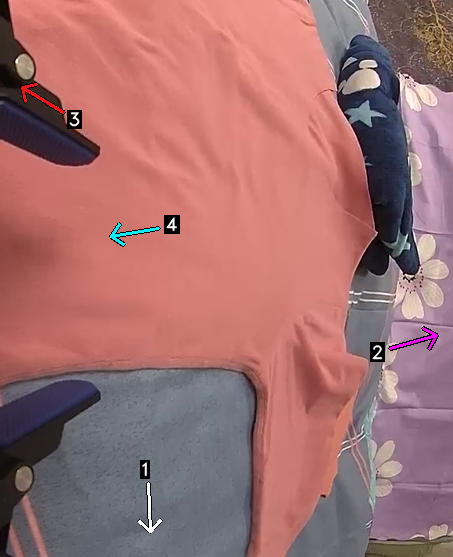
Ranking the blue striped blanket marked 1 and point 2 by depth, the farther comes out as point 2.
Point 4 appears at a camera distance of 17.2 centimeters.
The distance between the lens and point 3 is 6.3 centimeters.
